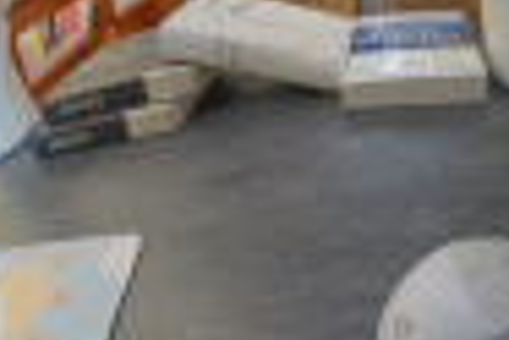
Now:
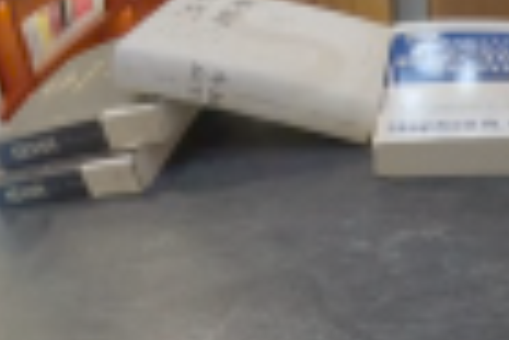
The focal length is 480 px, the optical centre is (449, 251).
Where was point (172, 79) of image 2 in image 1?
[202, 48]
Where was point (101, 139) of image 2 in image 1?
[141, 94]
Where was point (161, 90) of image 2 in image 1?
[193, 56]
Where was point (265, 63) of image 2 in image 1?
[267, 38]
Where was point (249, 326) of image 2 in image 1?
[258, 190]
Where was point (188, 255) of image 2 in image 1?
[213, 160]
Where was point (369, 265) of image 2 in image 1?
[338, 154]
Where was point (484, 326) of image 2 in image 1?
[411, 179]
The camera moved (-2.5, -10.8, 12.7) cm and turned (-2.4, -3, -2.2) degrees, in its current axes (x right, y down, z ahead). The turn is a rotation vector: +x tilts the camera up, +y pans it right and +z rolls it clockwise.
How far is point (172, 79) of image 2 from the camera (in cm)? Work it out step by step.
Match in image 1: (202, 48)
Lens distortion: too large to triangulate
Estimated depth ~ 28.0 cm
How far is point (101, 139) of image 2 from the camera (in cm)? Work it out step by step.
Match in image 1: (141, 94)
Lens distortion: too large to triangulate
Estimated depth ~ 29.3 cm
